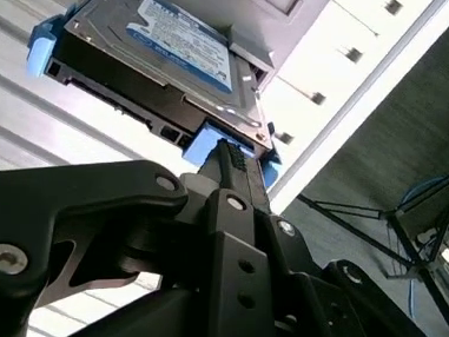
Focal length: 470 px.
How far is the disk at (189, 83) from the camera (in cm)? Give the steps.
Actual size ~ 9.7 cm
Edge pixels: (71, 17), (265, 125)
Size in the image = sqrt((265 - 71)**2 + (125 - 17)**2) = 222 px
Depth = focal length * actual size / size in the image = 470 * 9.7 / 222 = 20.5 cm
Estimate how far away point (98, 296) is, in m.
0.467
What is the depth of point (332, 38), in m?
0.331
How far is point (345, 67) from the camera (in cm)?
34.3
